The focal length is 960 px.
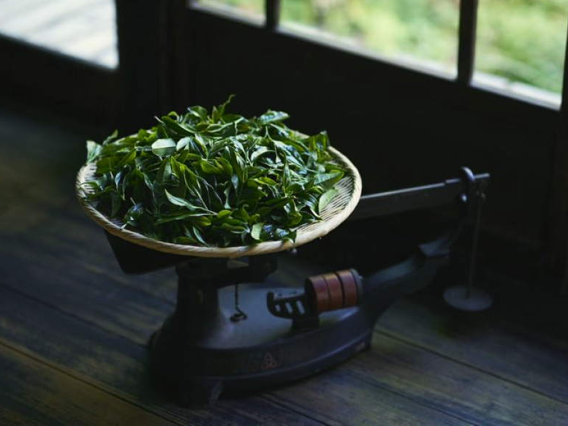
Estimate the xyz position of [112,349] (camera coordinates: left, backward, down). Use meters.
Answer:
(0.43, -2.40, 0.34)

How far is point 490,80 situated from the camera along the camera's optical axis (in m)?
2.56

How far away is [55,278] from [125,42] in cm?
86

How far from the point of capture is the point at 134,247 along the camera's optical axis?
200cm

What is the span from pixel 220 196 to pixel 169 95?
1205 mm

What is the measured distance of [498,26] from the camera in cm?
311

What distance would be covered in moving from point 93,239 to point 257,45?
758mm

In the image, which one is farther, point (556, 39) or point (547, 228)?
point (556, 39)

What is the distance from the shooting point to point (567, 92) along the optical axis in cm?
231

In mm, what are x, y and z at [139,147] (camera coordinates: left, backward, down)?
(316, -2087, -144)

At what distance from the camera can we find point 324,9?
10.3 ft

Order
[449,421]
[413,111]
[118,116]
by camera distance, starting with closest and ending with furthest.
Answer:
[449,421]
[413,111]
[118,116]

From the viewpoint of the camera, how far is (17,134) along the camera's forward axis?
11.3 ft

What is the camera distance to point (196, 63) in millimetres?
3041

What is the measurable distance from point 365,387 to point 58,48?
6.04 ft

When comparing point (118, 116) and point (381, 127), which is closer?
point (381, 127)

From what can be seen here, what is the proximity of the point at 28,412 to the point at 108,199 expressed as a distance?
0.56 meters

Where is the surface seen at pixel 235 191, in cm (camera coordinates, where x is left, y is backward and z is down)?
(10, -197, -5)

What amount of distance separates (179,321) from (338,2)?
1.38 meters

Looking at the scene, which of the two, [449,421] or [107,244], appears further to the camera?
[107,244]

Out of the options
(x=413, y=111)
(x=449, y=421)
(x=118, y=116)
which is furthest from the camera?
(x=118, y=116)

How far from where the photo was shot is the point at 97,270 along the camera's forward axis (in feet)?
8.88

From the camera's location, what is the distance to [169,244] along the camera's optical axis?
186cm
